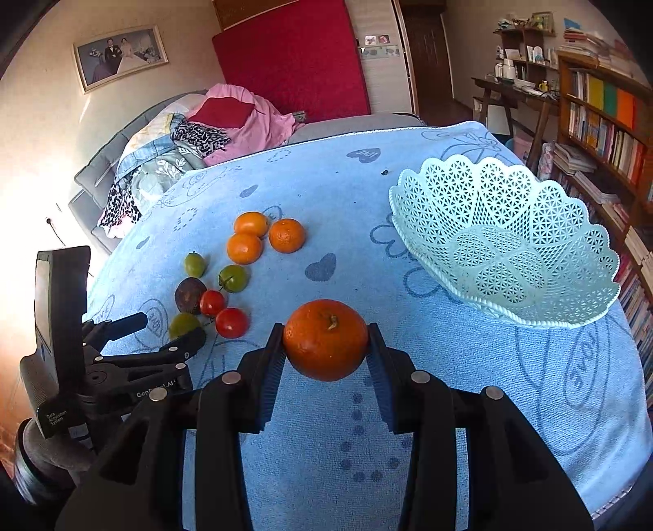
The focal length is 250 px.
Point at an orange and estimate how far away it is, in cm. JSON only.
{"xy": [325, 334], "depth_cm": 9.9}
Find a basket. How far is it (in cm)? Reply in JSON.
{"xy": [518, 249], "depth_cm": 19.0}
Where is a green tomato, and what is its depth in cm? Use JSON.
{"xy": [234, 277], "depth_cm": 23.9}
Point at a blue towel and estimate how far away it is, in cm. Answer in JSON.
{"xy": [325, 465], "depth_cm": 12.6}
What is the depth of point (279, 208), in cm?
35.1
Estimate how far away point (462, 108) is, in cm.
322.5
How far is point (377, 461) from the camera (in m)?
0.121
